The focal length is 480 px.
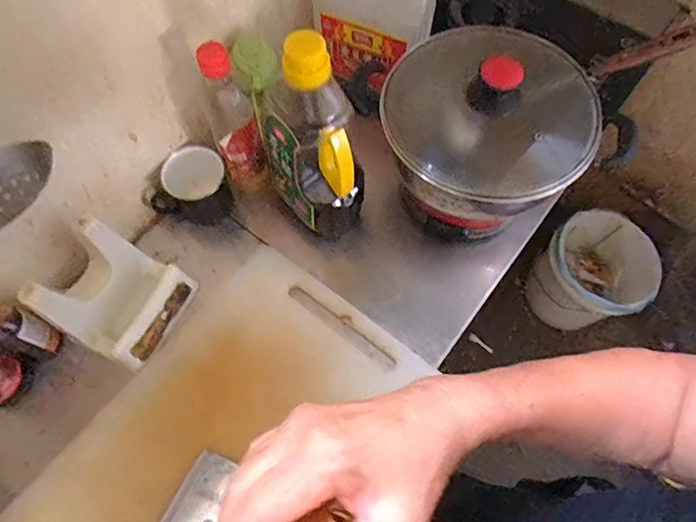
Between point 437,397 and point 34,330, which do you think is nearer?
point 437,397

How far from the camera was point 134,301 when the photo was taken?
63.6 centimetres

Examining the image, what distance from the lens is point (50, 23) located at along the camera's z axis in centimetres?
45.0

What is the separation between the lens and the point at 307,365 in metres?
0.630

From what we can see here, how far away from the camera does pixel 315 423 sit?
22.1 centimetres

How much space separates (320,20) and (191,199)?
321 millimetres

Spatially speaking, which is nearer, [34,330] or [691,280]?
[34,330]

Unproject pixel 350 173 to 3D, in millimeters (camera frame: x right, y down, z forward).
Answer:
(2, -102, 566)

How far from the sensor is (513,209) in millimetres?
567

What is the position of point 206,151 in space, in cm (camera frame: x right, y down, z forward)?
(-19.2, -14.8, 65.5)

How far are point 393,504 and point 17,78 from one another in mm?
488

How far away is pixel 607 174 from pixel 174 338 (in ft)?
3.488

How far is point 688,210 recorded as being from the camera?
3.820 ft

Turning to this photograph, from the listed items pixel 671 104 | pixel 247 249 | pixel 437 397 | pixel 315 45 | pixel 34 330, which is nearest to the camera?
pixel 437 397

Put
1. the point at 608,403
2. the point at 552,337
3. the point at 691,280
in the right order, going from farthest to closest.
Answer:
the point at 552,337 > the point at 691,280 > the point at 608,403

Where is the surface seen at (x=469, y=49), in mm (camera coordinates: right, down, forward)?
(148, -259, 591)

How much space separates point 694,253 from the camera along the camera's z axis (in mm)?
1149

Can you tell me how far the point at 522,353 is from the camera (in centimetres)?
135.3

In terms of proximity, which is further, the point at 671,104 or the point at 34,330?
the point at 671,104

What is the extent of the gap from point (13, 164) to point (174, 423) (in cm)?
36.2

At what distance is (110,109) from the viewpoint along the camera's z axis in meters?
0.546

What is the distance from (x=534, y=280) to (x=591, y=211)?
0.223 m

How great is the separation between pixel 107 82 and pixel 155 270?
239mm
